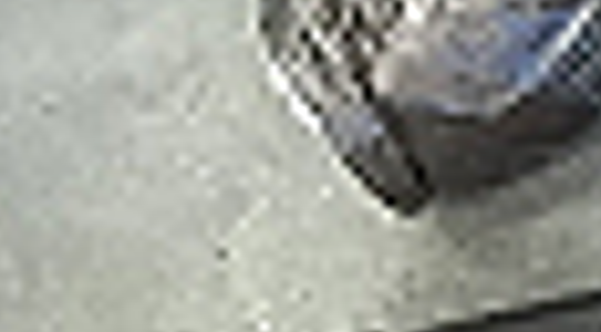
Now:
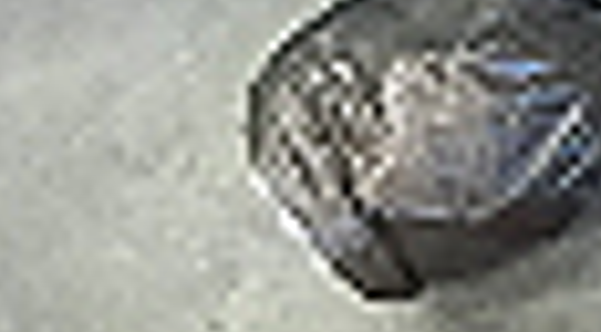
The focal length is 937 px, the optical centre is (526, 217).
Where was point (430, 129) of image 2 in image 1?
[444, 18]
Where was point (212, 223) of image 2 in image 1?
[222, 150]
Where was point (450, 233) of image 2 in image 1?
[461, 130]
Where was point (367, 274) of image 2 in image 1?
[377, 171]
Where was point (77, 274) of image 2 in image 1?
[81, 208]
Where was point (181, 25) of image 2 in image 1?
out of view
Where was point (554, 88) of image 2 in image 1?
out of view
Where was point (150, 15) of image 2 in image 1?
out of view
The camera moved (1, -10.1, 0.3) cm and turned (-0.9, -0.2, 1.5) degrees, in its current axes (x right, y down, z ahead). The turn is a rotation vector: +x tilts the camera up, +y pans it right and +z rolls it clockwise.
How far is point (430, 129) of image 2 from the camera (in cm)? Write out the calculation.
Same point in image 1: (444, 18)
Lens distortion: small
With the camera's turn undone = (444, 18) rotated by (0.9, 0.2, -1.5) degrees = (442, 5)
Disparity in y = 5 - 129 = -124 px
Pixels from centre = 5 - 217 = -212 px
Depth = (focal length * move down - pixels from centre * move ahead) / disparity = (937 * (-10.1) - (-212) * 0.3) / (-124) = (-9463.7 - (-63.6)) / (-124) = -9400.1 / (-124) = 75.8 cm
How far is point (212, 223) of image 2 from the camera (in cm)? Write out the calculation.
Same point in image 1: (222, 150)
Lens distortion: small
With the camera's turn undone = (222, 150) rotated by (0.9, 0.2, -1.5) degrees = (223, 143)
Disparity in y = 143 - 223 = -80 px
Pixels from centre = 143 - 217 = -74 px
Depth = (focal length * move down - pixels from centre * move ahead) / disparity = (937 * (-10.1) - (-74) * 0.3) / (-80) = (-9463.7 - (-22.2)) / (-80) = -9441.5 / (-80) = 118.0 cm
